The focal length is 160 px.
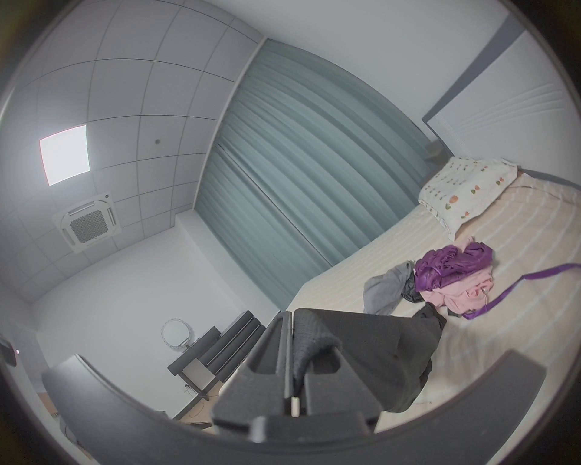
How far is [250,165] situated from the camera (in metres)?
1.999

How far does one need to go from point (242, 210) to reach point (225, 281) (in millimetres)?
1361

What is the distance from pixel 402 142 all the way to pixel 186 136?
259.8 cm

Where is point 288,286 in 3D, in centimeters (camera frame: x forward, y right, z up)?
(252.6, -2.0, -88.8)

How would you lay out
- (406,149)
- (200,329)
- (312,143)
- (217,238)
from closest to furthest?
1. (406,149)
2. (312,143)
3. (200,329)
4. (217,238)

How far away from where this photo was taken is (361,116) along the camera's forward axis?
46.95 inches

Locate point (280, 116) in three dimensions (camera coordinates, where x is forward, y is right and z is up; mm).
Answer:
(1547, -114, 1337)

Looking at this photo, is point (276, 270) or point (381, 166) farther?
point (276, 270)

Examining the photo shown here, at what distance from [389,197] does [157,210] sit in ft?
11.483

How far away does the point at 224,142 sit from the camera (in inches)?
81.13

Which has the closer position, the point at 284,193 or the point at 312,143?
the point at 312,143

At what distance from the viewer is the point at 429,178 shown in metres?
1.036

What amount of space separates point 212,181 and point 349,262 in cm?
250.4

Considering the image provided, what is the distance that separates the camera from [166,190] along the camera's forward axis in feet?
7.111

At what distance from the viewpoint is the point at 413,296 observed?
0.455 metres

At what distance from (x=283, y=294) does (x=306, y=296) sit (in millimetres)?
1367

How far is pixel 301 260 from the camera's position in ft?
7.144

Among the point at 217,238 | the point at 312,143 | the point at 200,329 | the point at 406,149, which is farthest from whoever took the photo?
the point at 217,238

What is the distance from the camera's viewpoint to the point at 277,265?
246.7 centimetres

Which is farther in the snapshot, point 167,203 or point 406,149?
point 167,203

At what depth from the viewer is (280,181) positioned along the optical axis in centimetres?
187.3

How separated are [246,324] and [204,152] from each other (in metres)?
3.010

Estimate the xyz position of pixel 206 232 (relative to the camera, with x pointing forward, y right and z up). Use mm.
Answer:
(3011, -1727, 18)
